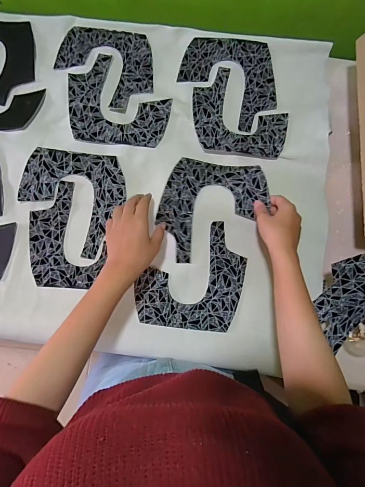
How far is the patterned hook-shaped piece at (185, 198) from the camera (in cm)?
51.5
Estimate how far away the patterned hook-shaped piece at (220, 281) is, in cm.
51.6
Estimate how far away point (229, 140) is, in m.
0.552
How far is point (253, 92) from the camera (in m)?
0.566
